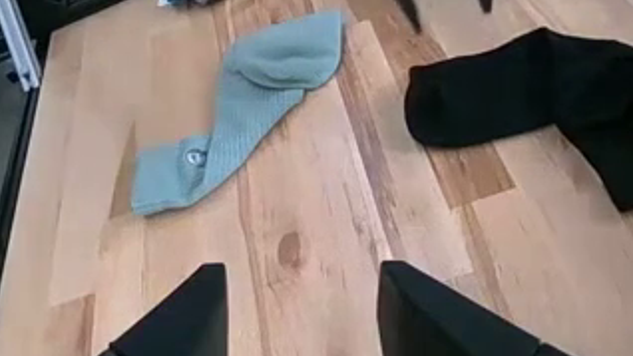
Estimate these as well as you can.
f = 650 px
Of the spot at (219,345) and the spot at (134,108), the one farther from the camera is the spot at (134,108).
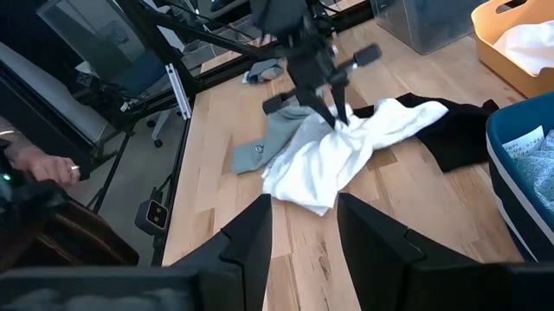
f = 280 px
Of the spot at (241,250) and the spot at (58,63), the one farther from the camera is the spot at (58,63).
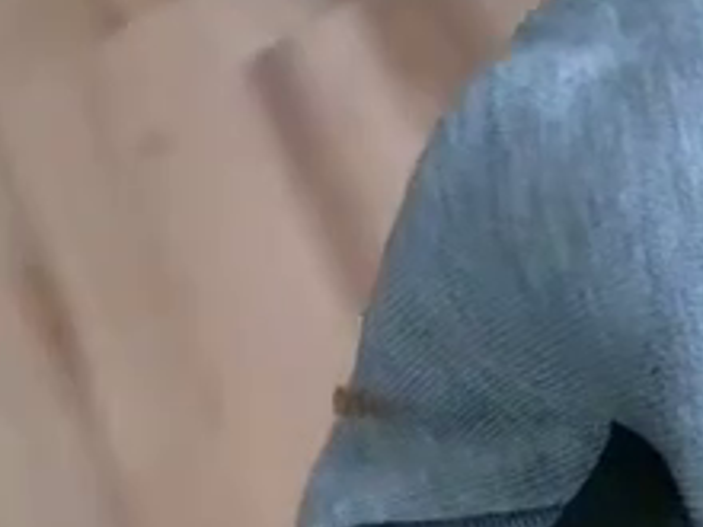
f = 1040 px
Of the spot at (583,525) and the spot at (464,257), the one farther from the camera is the spot at (464,257).
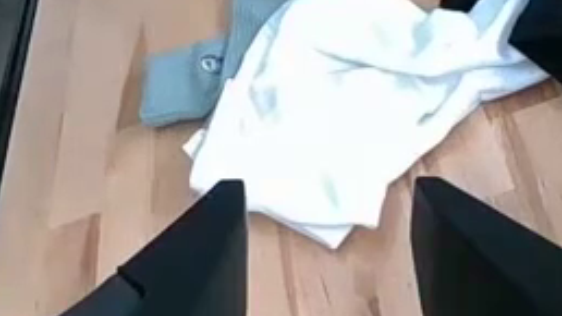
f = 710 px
Of the spot at (482,142) and the spot at (3,129), the one farther from the camera is the spot at (3,129).
